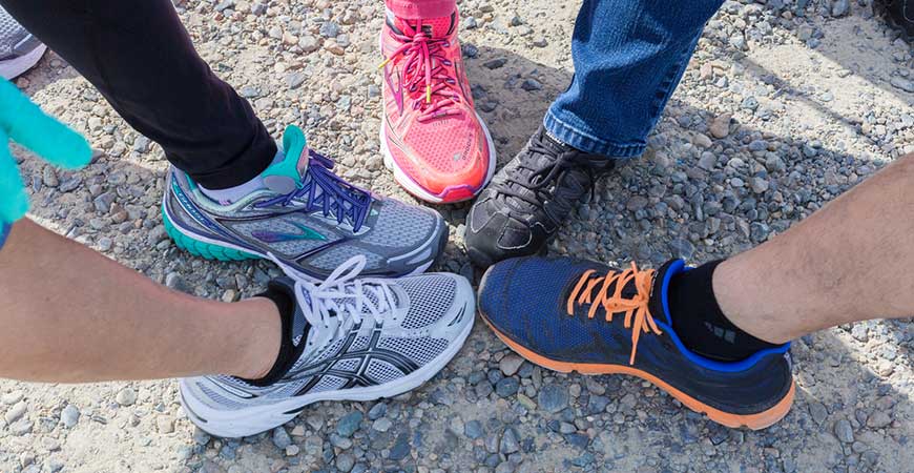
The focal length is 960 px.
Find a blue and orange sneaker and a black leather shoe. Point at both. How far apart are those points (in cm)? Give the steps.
Blue and orange sneaker: pixel (625, 336), depth: about 78.2 cm
Black leather shoe: pixel (531, 200), depth: about 86.5 cm
Offset in the image plane: about 13.5 cm
Depth offset = 86.5 - 78.2 = 8.3 cm
Total distance = sqrt(offset in the image plane^2 + depth offset^2) = sqrt(13.5^2 + 8.3^2) = 15.8 cm
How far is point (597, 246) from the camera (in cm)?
90.5
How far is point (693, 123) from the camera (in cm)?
99.7
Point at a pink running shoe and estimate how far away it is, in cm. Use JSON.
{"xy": [431, 112], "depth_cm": 92.4}
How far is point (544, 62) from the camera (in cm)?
105.0
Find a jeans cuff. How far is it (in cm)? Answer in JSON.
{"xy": [588, 140], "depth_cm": 84.4}
